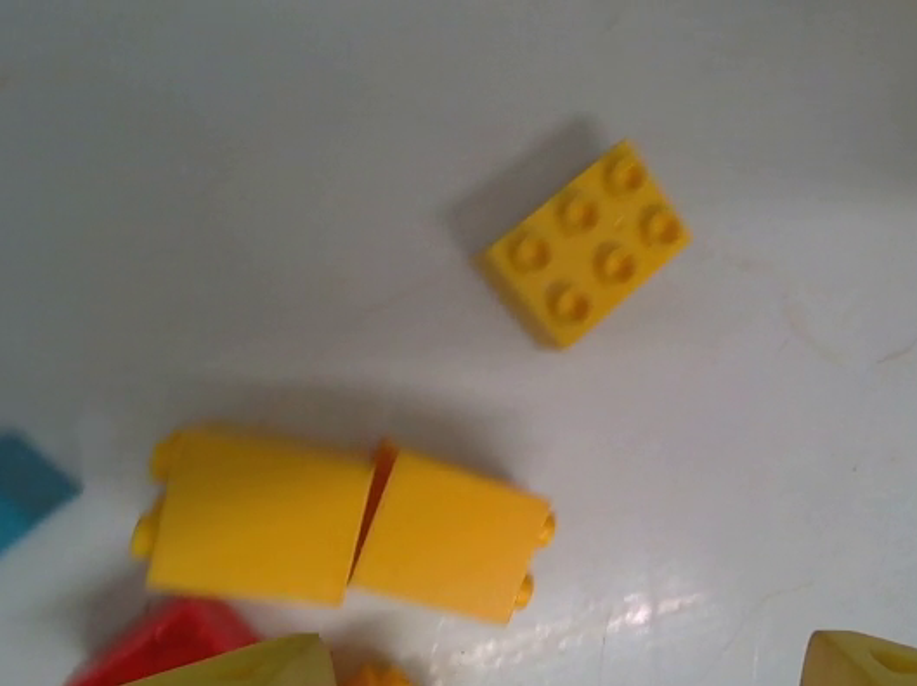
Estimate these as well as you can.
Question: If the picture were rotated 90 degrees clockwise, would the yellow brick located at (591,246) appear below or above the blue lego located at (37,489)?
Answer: Below.

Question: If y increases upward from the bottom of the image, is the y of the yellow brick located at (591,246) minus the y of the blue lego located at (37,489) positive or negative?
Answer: Positive.

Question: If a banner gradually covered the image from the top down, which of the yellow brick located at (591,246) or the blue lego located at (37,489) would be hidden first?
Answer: The yellow brick.

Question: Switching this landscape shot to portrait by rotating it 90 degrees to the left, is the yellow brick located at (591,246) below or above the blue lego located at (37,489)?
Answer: Above.

